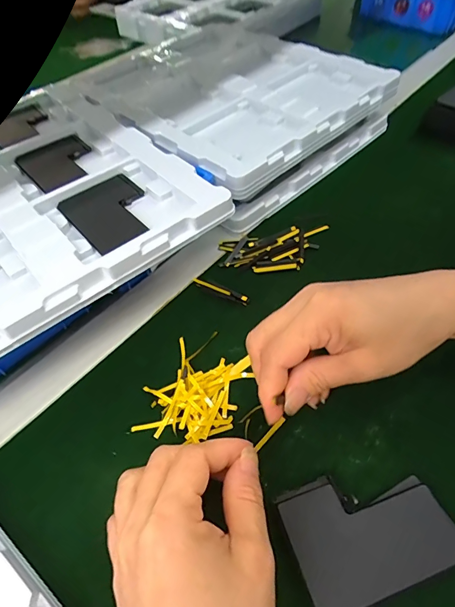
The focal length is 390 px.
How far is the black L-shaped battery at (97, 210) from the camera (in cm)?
32.1
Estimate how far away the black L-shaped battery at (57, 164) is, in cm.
37.5
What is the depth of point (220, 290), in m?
0.341
